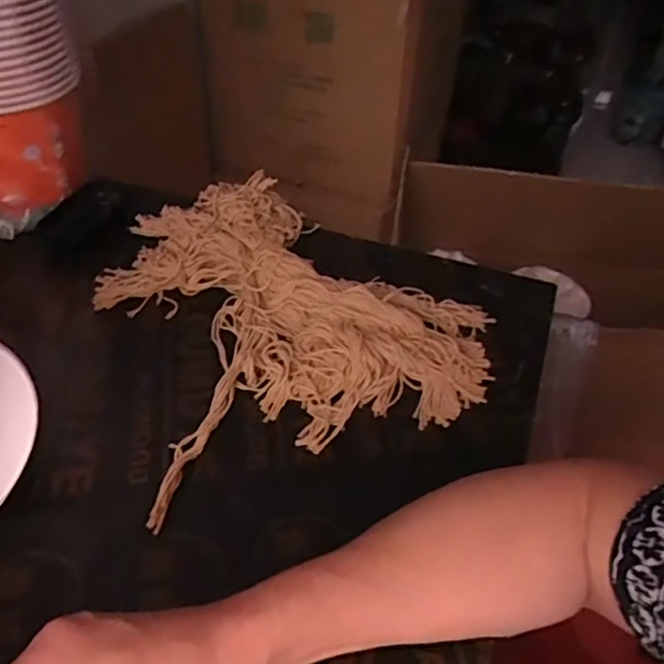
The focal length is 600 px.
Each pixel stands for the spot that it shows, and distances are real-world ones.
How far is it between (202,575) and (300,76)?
1169 mm

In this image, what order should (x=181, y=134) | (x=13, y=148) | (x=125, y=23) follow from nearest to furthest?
(x=13, y=148) < (x=125, y=23) < (x=181, y=134)

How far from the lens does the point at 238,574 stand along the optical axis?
36.4 centimetres

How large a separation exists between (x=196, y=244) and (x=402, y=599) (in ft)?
1.31

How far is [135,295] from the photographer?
55.0 centimetres

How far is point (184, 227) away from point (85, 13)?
1006mm

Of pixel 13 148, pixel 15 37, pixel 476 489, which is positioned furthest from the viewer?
pixel 13 148

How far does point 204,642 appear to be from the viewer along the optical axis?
0.27 meters

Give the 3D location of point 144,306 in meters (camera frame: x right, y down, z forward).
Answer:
(-0.172, -0.023, 0.551)

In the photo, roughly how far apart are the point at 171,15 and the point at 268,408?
1.17 meters

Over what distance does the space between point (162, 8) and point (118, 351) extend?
1070mm

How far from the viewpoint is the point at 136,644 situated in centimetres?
26.4

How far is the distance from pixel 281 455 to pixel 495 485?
158mm

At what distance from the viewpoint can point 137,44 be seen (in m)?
1.34

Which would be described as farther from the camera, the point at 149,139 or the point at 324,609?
the point at 149,139

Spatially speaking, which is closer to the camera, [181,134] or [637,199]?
[637,199]

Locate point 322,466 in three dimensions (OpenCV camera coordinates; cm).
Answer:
(-0.7, 9.5, 42.3)

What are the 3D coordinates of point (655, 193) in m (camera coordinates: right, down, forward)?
(0.548, -0.234, 1.020)

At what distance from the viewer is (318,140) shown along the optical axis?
1.40 m

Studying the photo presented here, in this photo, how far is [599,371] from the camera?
0.77 metres

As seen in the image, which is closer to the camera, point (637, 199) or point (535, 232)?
point (637, 199)

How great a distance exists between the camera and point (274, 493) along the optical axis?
0.41 m

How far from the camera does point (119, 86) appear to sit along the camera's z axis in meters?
1.43
